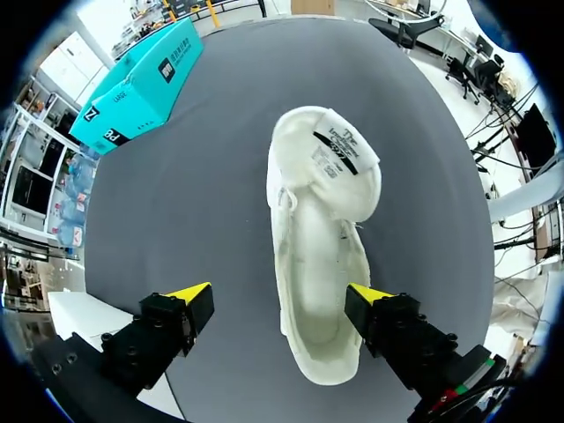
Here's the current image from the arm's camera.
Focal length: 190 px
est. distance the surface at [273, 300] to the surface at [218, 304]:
7.6 cm
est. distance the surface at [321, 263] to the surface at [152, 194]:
29.8 cm
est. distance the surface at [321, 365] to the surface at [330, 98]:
37.9 cm
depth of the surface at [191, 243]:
24.7 cm
